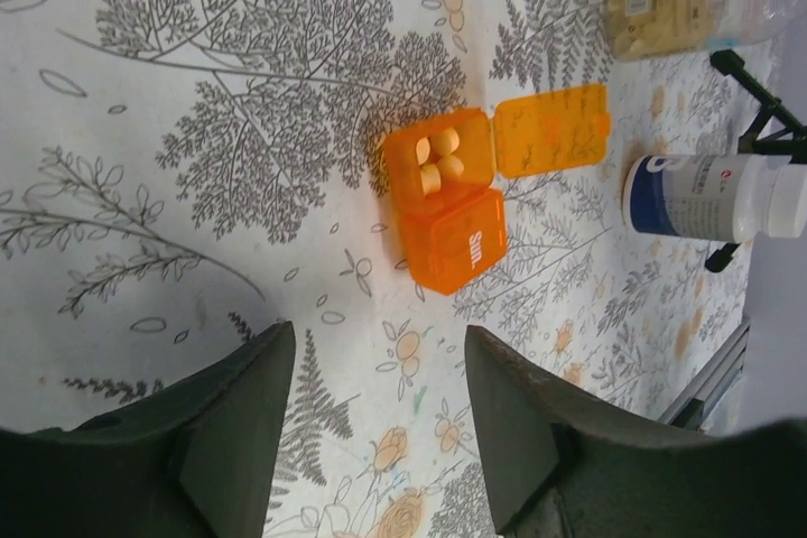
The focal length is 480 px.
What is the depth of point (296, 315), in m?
0.16
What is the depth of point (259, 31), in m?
0.13
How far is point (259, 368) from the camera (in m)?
0.11
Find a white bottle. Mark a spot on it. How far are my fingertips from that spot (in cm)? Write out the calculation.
Where the fingertips would meet: pixel (377, 335), depth ~ 14.9 cm
White bottle: pixel (701, 196), depth ~ 27.3 cm
Ahead = object depth - fingertip depth = 27.3 - 14.9 = 12.4 cm
Right of the fingertips ~ 18.3 cm
Down from the fingertips ~ -6.3 cm
Distance = sqrt(ahead**2 + right**2 + down**2) = sqrt(12.4**2 + 18.3**2 + (-6.3)**2) = 23.0 cm
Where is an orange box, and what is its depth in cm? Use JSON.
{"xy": [545, 133], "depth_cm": 17.0}
